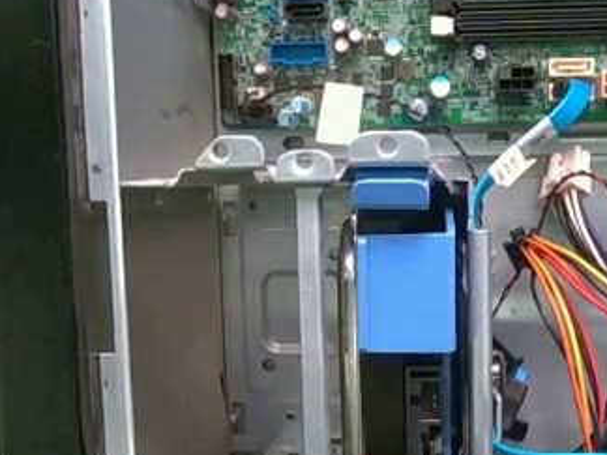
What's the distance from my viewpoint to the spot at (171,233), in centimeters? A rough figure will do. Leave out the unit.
27
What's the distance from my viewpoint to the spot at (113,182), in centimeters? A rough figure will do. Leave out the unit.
16
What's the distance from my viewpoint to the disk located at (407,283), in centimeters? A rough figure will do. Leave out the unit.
16
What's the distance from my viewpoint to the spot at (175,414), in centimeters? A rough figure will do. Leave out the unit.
25
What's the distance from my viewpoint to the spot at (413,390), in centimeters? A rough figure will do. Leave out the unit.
17
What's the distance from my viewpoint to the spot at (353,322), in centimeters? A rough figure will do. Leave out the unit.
17
